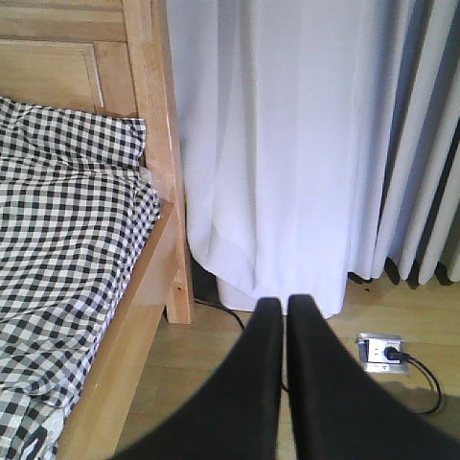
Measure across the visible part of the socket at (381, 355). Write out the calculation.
True size ≈ 9.8 cm
Opposite edges: (381, 372), (383, 334)
Size in pixels = √((383 − 381)² + (372 − 334)²) = 38 px
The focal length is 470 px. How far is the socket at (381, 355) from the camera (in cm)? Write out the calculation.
Distance from the camera = focal length × true size ÷ size in pixels = 470 × 9.8 ÷ 38 = 121.2 cm
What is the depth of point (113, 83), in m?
0.943
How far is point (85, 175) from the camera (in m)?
0.870
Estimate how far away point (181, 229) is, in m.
1.137
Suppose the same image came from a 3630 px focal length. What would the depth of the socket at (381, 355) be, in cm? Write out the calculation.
Distance from the camera = focal length × true size ÷ size in pixels = 3630 × 9.8 ÷ 38 = 936.2 cm
